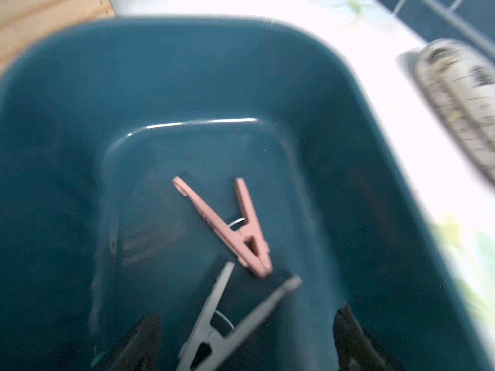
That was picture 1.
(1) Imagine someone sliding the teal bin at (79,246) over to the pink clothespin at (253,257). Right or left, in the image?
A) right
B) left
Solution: A
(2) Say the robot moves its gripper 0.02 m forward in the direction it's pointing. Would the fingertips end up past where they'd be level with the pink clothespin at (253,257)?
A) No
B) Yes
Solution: A
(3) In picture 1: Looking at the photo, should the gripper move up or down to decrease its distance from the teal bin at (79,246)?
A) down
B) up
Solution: B
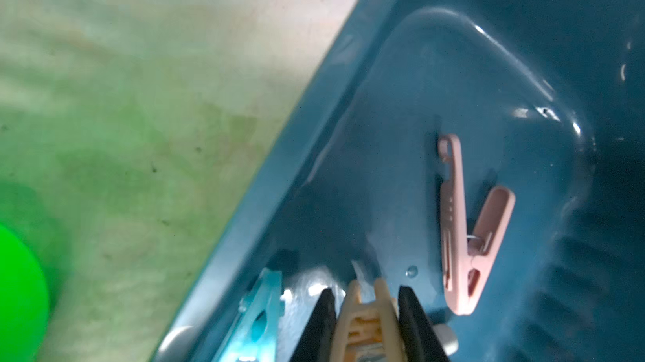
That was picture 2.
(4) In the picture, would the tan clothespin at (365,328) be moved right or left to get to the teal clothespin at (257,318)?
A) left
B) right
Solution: A
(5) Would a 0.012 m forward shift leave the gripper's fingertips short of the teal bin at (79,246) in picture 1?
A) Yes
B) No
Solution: A
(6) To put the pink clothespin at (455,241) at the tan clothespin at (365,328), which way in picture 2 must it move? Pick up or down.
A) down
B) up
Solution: A
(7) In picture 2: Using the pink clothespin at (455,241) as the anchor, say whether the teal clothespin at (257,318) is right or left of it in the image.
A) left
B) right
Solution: A
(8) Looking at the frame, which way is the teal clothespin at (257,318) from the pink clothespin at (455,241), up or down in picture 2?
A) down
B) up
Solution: A
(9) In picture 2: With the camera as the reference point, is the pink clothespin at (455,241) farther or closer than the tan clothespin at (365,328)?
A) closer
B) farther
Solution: B
